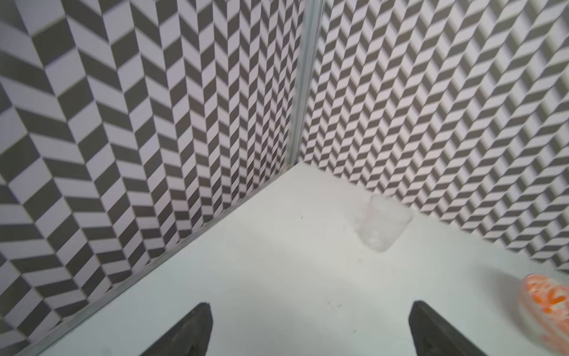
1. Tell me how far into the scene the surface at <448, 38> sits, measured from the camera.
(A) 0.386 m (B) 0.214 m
(A)
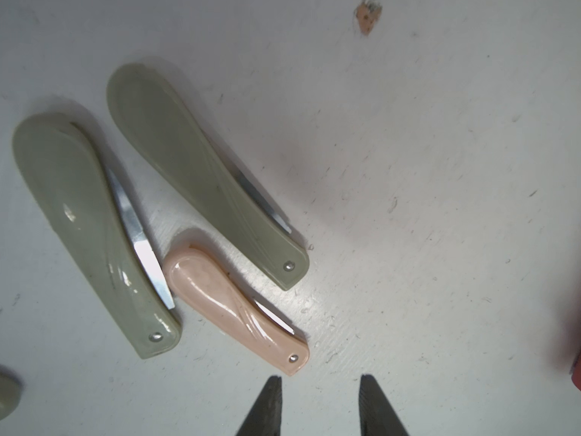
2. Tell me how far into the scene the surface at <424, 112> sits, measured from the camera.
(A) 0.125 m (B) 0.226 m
(A)
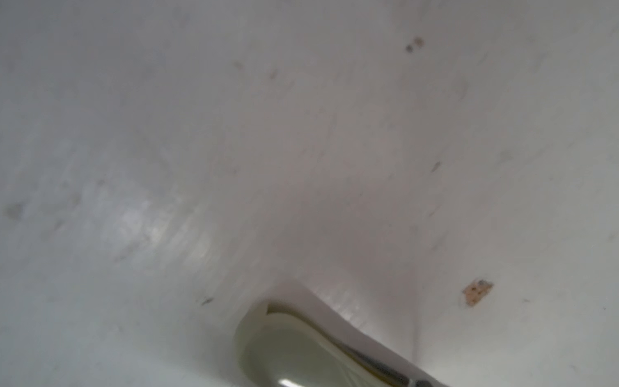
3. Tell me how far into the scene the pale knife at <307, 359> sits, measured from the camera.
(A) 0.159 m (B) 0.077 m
(B)
